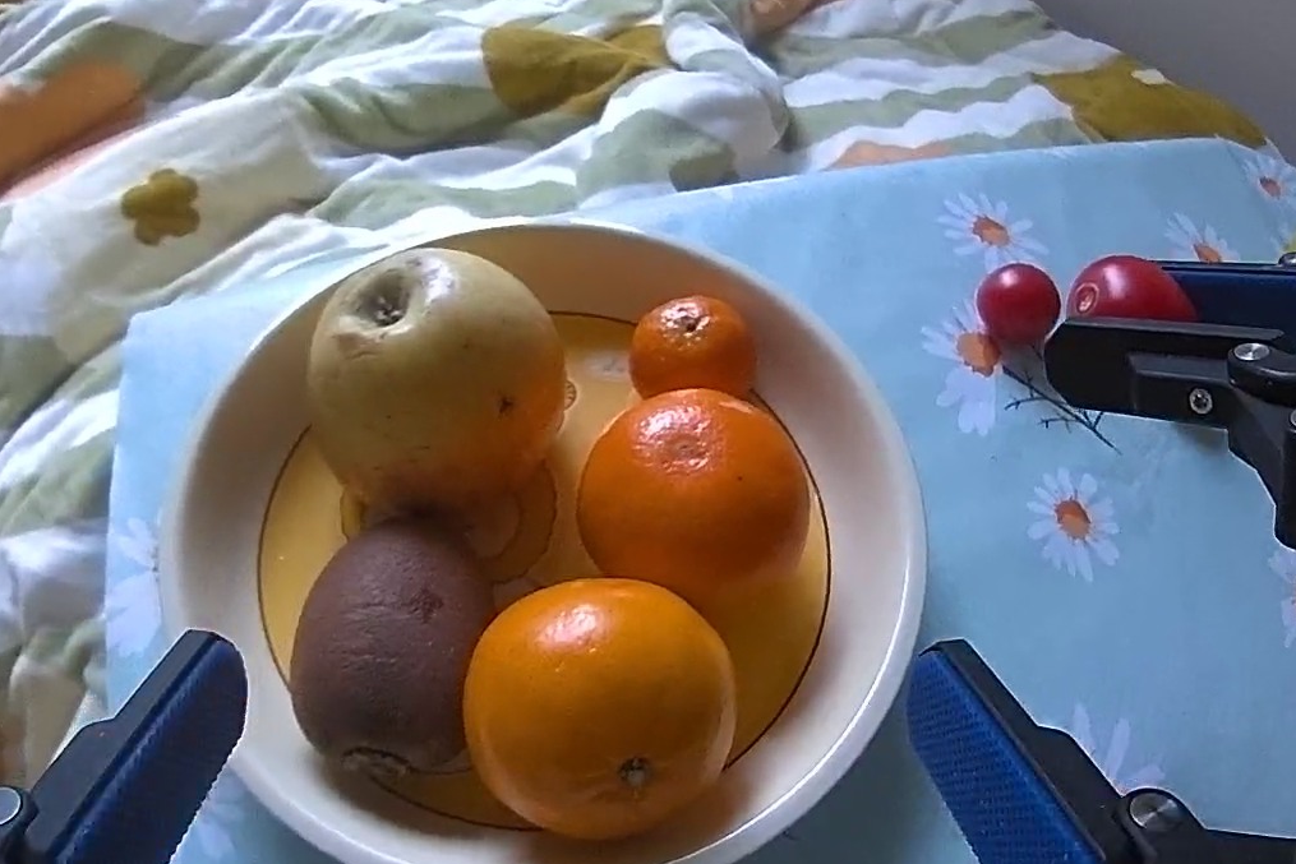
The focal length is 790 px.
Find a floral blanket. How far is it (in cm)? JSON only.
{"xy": [21, 115], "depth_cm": 54.5}
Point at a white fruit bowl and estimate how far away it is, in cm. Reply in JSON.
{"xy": [254, 518], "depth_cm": 21.4}
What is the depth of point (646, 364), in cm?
22.3
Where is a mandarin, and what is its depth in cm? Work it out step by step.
Location: (687, 340)
Edge pixels: (631, 345), (753, 345)
Size in pixels = 753 − 631 = 122 px
True size ≈ 3.6 cm
Distance from the camera = focal length × true size / size in pixels = 790 × 3.6 / 122 = 23.3 cm
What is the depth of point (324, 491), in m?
0.224
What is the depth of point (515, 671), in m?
0.146
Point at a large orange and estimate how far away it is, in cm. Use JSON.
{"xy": [595, 685], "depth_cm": 14.2}
